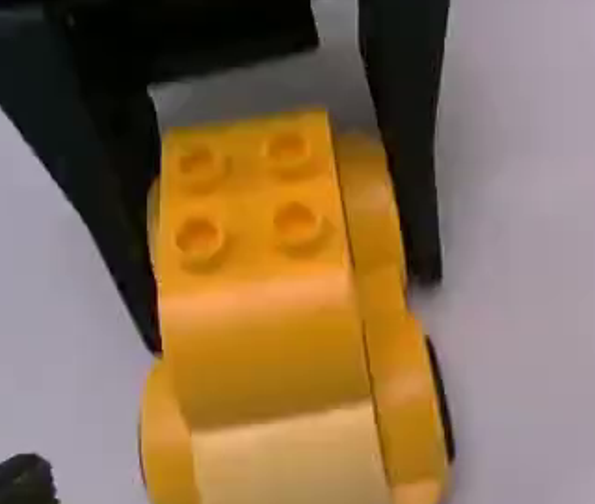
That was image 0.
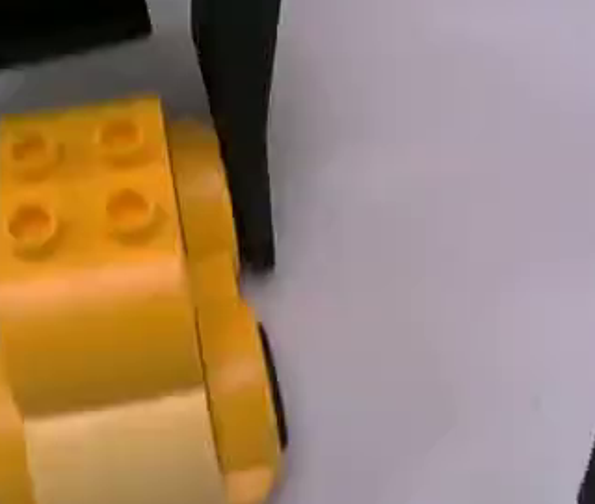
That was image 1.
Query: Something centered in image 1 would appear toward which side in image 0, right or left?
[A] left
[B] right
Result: [B] right
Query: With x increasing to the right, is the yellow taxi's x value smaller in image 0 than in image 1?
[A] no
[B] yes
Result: [A] no
